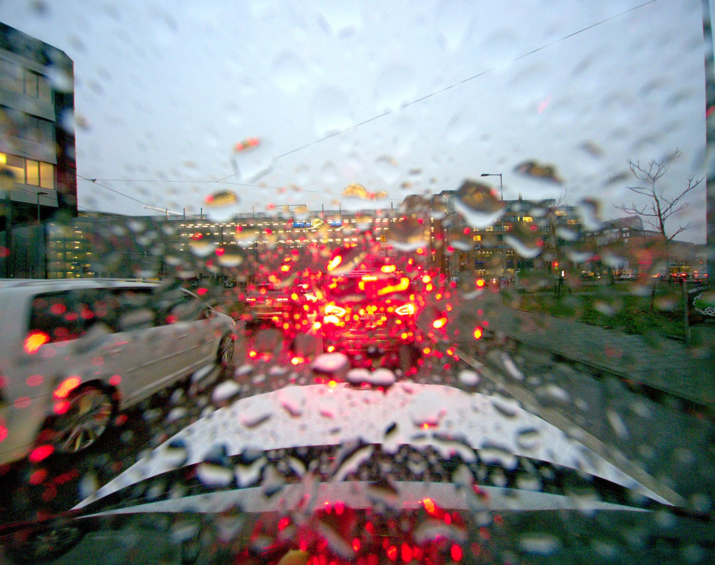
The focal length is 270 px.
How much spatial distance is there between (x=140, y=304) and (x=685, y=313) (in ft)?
30.0

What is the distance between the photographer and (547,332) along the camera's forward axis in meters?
6.99

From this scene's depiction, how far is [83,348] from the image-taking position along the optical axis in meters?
2.47

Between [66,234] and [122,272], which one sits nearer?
[122,272]

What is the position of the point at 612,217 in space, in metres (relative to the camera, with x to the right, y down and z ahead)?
(8.96, -2.23, 9.58)

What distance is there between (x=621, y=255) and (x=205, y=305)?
42419 millimetres

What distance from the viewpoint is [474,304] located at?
14.0 meters

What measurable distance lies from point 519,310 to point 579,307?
100 inches

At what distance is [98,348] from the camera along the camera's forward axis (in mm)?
2608

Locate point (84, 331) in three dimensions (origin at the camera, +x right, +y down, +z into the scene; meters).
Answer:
(-2.59, 0.47, 2.49)

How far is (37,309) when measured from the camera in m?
2.12

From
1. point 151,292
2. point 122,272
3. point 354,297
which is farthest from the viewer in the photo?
point 354,297

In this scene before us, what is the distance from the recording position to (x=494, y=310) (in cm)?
1123

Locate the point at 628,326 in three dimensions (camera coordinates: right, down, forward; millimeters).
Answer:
(6846, 1150, 6886)

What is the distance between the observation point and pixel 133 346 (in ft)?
9.75

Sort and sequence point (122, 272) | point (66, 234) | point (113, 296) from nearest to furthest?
point (113, 296) → point (122, 272) → point (66, 234)

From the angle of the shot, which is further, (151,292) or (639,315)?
(639,315)

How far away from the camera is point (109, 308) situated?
109 inches

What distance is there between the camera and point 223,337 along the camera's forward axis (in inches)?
197

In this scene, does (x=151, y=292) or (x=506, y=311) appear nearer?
(x=151, y=292)

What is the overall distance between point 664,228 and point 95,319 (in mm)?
13471

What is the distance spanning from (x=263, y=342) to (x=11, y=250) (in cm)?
2355

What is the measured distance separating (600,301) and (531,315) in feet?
21.8
